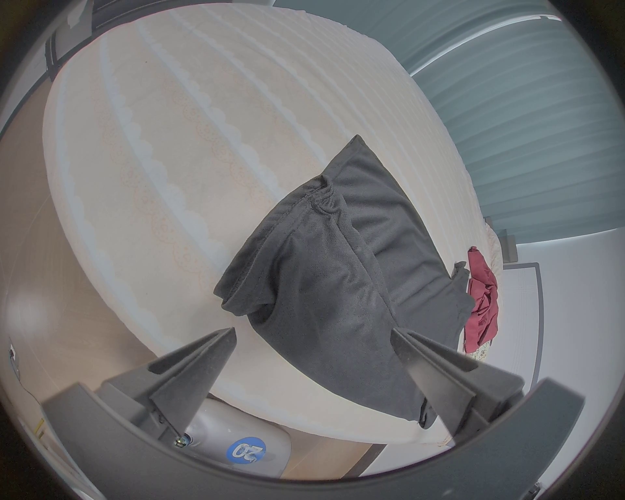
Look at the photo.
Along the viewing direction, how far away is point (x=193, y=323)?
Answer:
Approximately 10.5 cm
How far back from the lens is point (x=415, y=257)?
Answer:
Approximately 25.2 cm
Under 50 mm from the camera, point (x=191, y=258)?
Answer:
No
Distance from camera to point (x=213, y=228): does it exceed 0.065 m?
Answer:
Yes
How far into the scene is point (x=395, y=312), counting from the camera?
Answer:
Approximately 21.2 cm
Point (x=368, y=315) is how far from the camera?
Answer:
Approximately 18.4 cm
